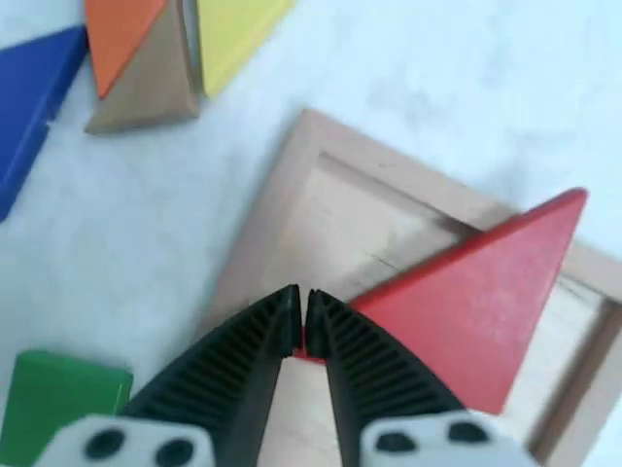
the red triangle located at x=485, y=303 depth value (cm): 13.0
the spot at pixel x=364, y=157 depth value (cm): 13.3
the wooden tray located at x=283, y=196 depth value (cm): 13.5
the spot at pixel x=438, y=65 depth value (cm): 13.2
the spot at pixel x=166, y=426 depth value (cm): 7.5
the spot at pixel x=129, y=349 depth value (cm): 13.9
